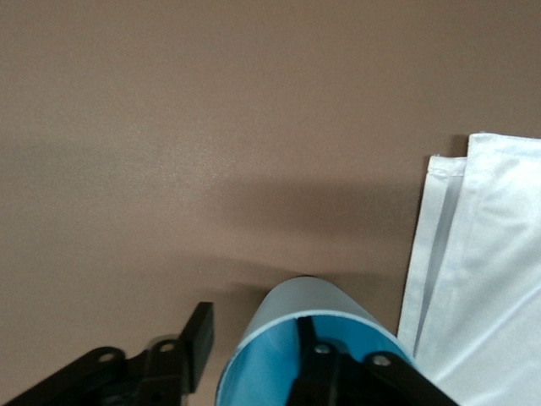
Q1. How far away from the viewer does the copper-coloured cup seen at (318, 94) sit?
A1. Can't see any copper-coloured cup

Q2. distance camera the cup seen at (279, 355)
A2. 19.6 centimetres

